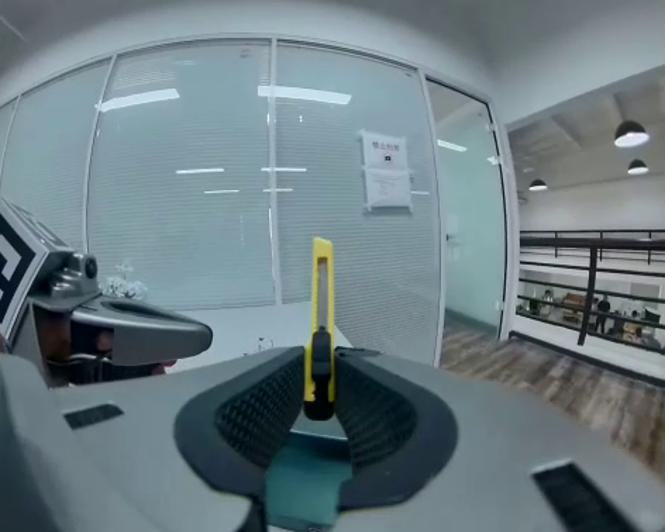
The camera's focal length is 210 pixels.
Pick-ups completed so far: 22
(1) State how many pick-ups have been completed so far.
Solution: 22 pick-ups
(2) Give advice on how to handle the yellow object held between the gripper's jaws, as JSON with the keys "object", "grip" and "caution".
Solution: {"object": "yellow utility knife", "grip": "hold it firmly by the handle body, away from the blade end", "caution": "keep the blade retracted when not cutting and point it away from people"}
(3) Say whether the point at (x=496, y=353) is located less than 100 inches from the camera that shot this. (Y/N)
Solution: Y.
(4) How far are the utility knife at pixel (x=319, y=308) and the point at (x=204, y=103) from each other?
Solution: Approximately 53.1 inches.
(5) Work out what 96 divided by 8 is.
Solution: 12
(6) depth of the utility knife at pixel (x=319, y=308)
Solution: Approximately 4.8 inches.
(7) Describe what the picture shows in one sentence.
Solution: A gripper holds a yellow and black utility knife upright in front of a white table and a frosted glass partition, with a wood-look floor and a railing overlooking a lower level on the right.
